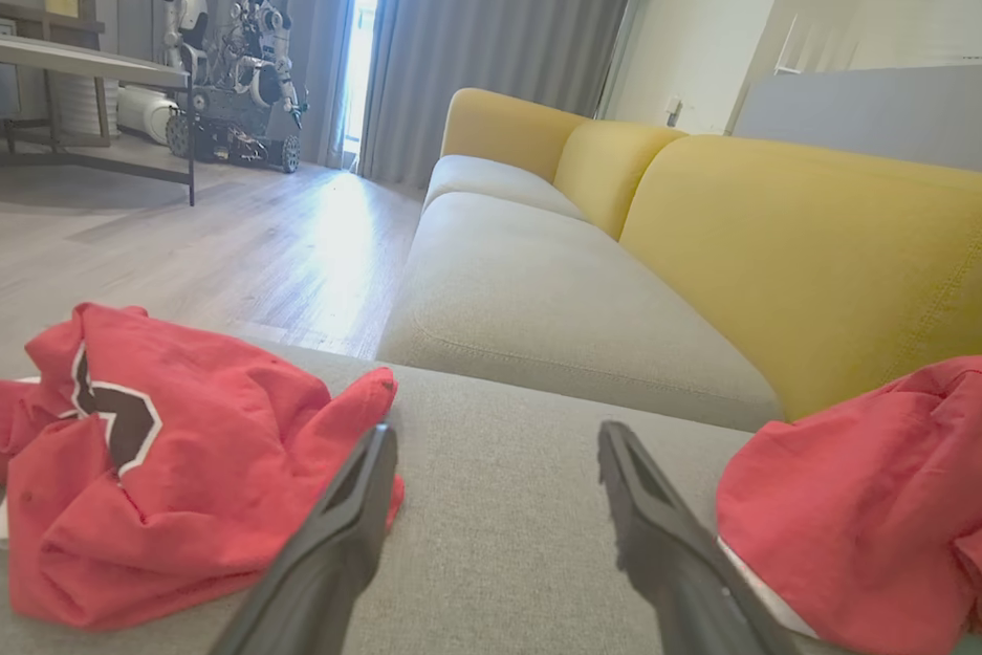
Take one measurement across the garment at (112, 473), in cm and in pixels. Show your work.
Physical span ≈ 14.2 cm
Edge pixels: (75, 626), (150, 319)
Apparent span = √((150 − 75)² + (626 − 319)²) = 316 px
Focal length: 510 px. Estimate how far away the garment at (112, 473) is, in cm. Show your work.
Distance = focal length × physical span / apparent span = 510 × 14.2 / 316 = 22.9 cm
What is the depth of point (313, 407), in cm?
31.1
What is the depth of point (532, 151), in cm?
268.2
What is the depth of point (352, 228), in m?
2.23
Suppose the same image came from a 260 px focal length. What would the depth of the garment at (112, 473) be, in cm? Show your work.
Distance = focal length × physical span / apparent span = 260 × 14.2 / 316 = 11.7 cm
